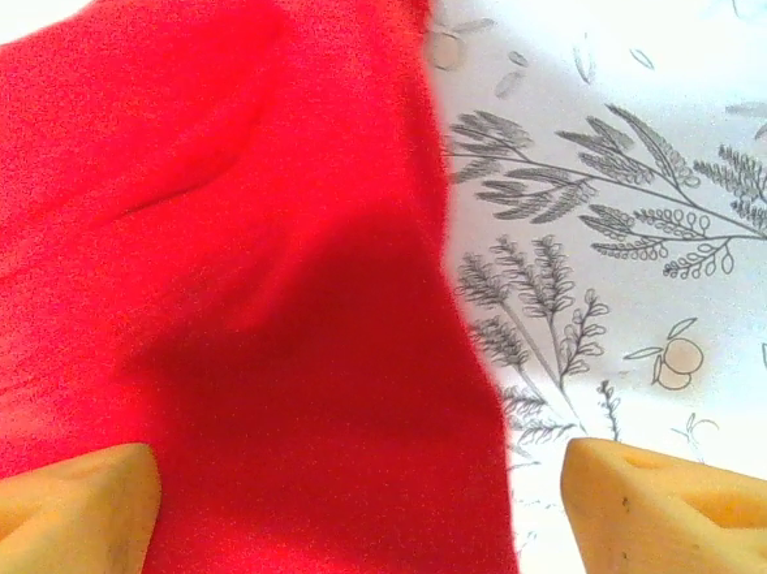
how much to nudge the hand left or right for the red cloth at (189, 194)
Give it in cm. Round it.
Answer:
It comes to 4 cm left.
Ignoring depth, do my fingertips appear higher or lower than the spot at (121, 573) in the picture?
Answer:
The fingertips are higher in the picture.
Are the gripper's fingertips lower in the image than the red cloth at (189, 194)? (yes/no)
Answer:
Yes.
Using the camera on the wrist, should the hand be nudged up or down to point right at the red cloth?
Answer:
Move the hand up.
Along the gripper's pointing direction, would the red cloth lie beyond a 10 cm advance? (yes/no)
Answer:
no
